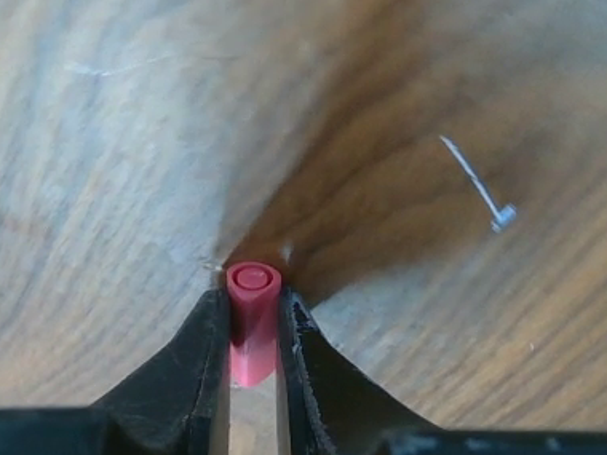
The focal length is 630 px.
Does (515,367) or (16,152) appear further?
(515,367)

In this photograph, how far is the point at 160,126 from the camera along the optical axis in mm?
126

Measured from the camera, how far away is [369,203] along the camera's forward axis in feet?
0.430

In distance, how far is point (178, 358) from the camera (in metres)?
0.099

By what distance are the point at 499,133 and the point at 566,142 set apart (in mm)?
12

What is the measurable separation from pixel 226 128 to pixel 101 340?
3.01 inches

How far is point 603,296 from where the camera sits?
0.139 m

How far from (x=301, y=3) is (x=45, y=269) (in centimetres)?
9.2

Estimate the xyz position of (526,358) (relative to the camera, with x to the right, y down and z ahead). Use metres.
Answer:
(0.053, 0.031, 0.152)

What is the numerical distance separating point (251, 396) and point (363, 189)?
74 mm

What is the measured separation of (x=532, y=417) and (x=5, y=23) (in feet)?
0.501

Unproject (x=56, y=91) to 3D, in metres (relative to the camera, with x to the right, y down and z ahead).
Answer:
(-0.050, -0.027, 0.124)

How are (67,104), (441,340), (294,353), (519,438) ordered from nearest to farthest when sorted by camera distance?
(519,438) < (294,353) < (67,104) < (441,340)

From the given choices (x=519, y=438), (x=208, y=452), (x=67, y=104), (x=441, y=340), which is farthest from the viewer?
(x=441, y=340)

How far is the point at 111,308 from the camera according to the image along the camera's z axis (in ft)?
0.521

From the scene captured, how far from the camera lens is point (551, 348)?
14.9cm

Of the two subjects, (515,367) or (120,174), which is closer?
(120,174)

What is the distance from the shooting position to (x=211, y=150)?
128mm

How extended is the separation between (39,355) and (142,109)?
0.089 m

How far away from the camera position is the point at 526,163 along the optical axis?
12.2 centimetres

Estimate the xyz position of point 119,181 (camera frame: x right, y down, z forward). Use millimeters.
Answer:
(-40, -10, 135)

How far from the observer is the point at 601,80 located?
111mm

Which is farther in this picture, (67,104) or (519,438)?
(67,104)
